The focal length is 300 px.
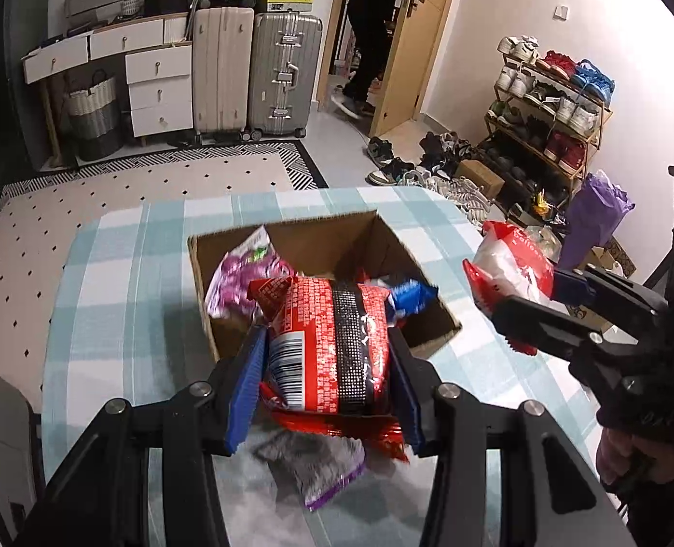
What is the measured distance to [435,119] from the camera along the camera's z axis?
2553 mm

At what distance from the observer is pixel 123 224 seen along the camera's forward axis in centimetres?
41.4

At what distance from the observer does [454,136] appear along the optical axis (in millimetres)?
2223

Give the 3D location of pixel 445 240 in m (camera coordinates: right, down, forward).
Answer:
(0.212, -0.064, 0.553)

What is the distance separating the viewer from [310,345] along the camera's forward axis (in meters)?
0.104

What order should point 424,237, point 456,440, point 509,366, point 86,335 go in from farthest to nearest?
point 424,237 → point 509,366 → point 86,335 → point 456,440

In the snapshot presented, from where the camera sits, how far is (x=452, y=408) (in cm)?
6.9

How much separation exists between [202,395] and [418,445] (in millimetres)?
60

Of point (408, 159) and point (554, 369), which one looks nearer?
point (554, 369)

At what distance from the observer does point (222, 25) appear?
1080 mm

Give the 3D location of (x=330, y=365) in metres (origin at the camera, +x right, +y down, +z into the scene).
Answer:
(-0.002, 0.032, 0.100)

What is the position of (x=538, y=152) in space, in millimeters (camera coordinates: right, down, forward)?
(1233, -715, 1385)

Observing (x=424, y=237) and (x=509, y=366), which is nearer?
(x=509, y=366)

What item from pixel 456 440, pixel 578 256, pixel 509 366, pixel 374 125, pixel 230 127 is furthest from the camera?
pixel 374 125

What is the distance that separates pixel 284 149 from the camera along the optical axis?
1.777 metres

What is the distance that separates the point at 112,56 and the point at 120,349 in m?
1.834

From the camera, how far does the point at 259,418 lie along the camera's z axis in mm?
280

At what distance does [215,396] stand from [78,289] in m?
0.420

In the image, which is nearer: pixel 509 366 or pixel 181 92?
pixel 509 366

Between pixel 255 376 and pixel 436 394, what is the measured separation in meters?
0.060

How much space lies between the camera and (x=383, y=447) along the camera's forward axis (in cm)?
28.2

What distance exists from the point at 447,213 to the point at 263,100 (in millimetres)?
1512

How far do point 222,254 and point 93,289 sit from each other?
0.762ft
